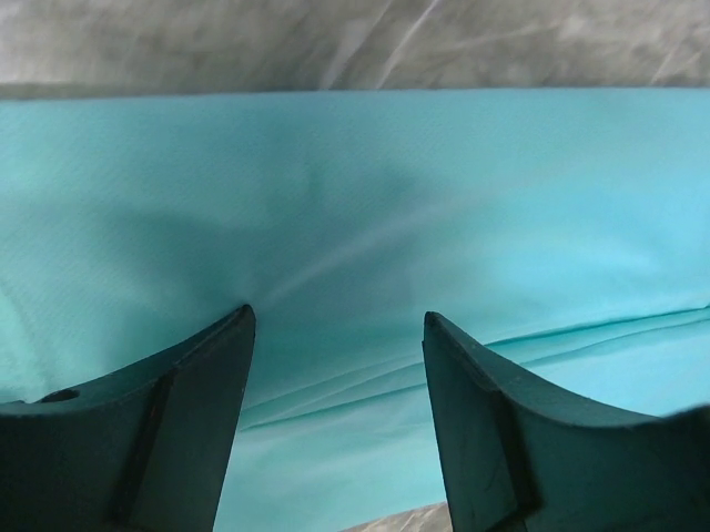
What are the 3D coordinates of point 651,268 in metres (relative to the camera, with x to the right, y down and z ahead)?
(0.150, 0.000, 0.216)

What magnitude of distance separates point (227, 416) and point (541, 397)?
0.282ft

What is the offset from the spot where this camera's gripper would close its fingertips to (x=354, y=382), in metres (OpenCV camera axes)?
(0.006, 0.032, 0.038)

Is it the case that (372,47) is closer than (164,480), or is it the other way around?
(164,480)

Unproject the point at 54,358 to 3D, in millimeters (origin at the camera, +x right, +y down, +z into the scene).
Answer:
(-90, 27, 130)

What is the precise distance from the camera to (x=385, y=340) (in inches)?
6.99

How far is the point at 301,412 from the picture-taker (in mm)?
188

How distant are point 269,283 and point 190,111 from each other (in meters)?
0.06

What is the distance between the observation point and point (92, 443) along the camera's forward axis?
2.39 inches

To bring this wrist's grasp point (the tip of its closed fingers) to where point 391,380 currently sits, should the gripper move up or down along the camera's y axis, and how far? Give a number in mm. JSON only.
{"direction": "down", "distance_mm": 33}

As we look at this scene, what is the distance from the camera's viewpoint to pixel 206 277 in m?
0.13

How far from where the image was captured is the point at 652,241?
0.20 m

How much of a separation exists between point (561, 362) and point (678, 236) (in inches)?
3.34

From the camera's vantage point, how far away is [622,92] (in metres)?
0.15

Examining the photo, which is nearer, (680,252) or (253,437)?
(253,437)

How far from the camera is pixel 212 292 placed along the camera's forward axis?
0.443 feet

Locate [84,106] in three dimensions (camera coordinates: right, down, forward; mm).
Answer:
(-66, -40, 105)

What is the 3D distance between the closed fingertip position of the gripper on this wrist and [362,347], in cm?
3.1

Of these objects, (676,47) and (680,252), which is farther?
(680,252)

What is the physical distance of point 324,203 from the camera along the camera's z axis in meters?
0.13

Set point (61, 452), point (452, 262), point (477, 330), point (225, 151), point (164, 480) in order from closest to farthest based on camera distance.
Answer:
point (61, 452)
point (164, 480)
point (225, 151)
point (452, 262)
point (477, 330)

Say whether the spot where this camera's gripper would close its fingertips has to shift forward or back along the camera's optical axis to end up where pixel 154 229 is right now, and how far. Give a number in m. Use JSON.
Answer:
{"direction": "back", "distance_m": 0.030}

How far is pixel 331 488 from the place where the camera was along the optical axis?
0.23 metres

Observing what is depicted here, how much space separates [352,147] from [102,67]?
0.07 m

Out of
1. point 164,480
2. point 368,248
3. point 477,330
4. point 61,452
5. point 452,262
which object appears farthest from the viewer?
point 477,330

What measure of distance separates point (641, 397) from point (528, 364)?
12.5 cm

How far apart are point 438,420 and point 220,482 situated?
63 mm
